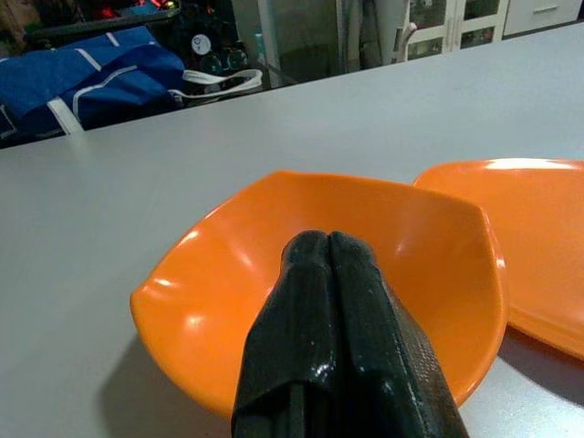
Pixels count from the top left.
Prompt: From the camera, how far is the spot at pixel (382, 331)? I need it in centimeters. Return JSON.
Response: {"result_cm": 6.1}

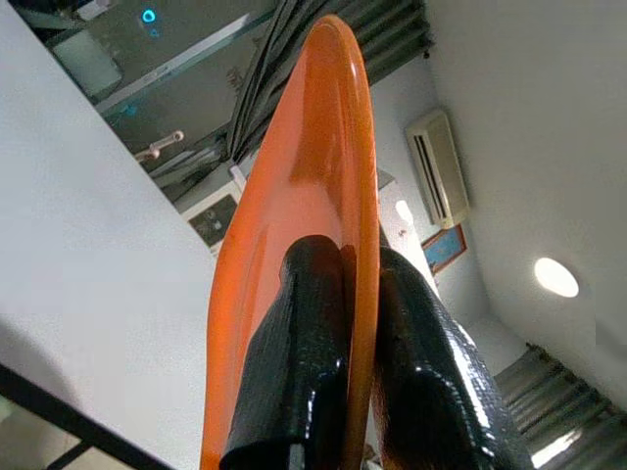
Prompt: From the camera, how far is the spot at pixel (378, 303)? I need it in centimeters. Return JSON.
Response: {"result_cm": 7.0}

